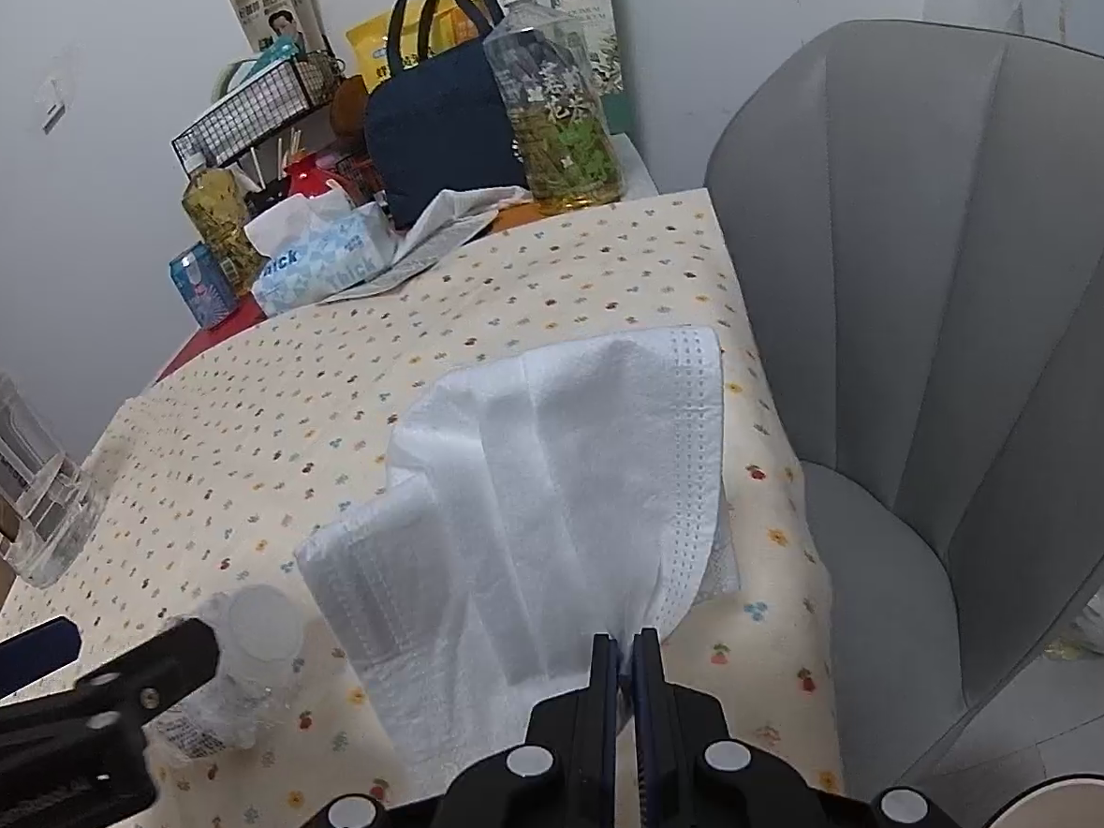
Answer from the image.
If objects were handed over in order from the top of the image to the bottom, which of the bottle at pixel (535,49) or the white tissue at pixel (551,505) would be handed over first?
1: the white tissue
2: the bottle
2
If y coordinates were measured upward from the bottom edge of the photo, which of the bottle at pixel (535,49) or the white tissue at pixel (551,505) would have the larger y?
1: the bottle
2: the white tissue
1
